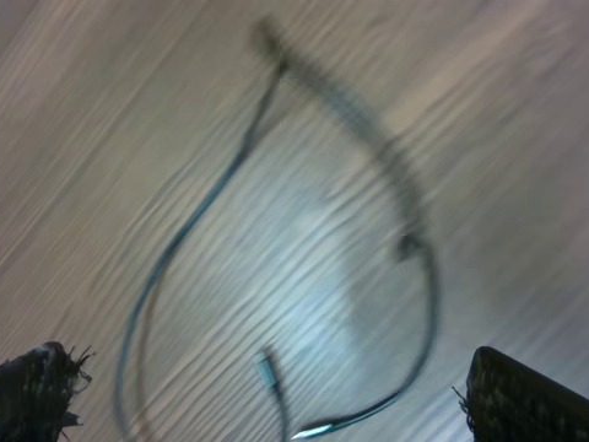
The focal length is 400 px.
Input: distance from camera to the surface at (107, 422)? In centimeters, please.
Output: 35.7 cm
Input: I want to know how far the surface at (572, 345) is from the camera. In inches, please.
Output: 11.1 in
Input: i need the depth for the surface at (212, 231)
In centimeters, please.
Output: 34.7 cm
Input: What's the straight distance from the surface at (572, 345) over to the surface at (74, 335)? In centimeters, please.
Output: 41.4 cm
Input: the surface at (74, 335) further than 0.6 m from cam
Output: No
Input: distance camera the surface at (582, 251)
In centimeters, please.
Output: 28.6 cm
